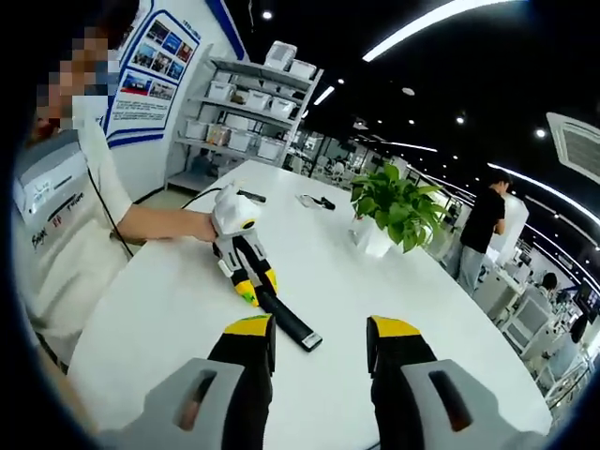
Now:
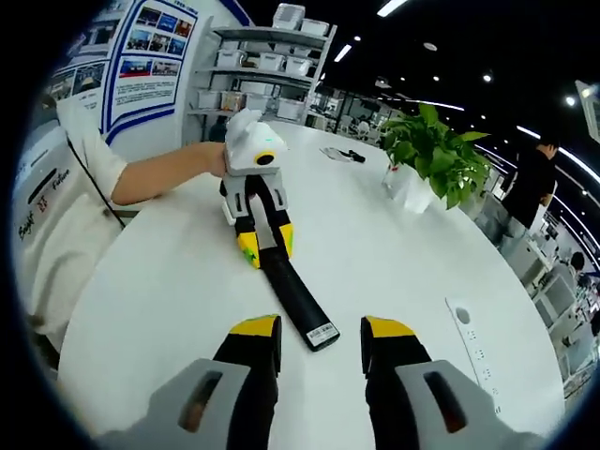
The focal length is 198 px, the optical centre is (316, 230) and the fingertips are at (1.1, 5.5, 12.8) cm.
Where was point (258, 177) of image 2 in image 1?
[240, 237]
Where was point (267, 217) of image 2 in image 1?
[250, 265]
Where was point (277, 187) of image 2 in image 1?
[255, 242]
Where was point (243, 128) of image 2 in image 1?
[233, 203]
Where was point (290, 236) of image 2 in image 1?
[274, 279]
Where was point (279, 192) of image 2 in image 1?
[258, 246]
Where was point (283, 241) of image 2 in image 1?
[270, 283]
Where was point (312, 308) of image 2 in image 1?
[300, 326]
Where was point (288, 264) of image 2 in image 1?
[275, 298]
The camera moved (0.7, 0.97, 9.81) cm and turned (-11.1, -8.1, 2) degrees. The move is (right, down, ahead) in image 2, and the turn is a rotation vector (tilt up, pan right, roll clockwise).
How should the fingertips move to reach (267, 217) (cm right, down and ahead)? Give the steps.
In image 1: (250, 265)
Lens distortion: too large to triangulate
Depth by eye ≈ 28.4 cm
Right of the camera = (x - centre x) · depth / focal length = (267 - 316) · 28.4 / 198 = -7.0 cm
Down from the camera = (y - centre y) · depth / focal length = (217 - 230) · 28.4 / 198 = -1.9 cm
Offset = (right, down, depth) - fingertips = (-7.0, -1.9, 28.4) - (1.1, 5.5, 12.8) = (-8.1, -7.4, 15.6) cm
Between the fingers? no
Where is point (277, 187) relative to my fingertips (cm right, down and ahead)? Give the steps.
In image 1: (255, 242)
Lens distortion: too large to triangulate
Depth by eye ≈ 27.8 cm
Right of the camera ≈ -5.7 cm
Down from the camera ≈ -6.2 cm
Offset = (right, down, depth) - fingertips = (-5.7, -6.2, 27.8) - (1.1, 5.5, 12.8) = (-6.8, -11.7, 15.0) cm
Between the fingers? no
